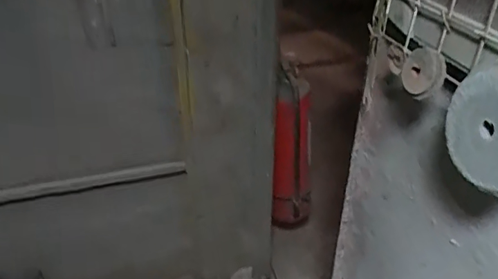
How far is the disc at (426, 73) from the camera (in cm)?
49.2
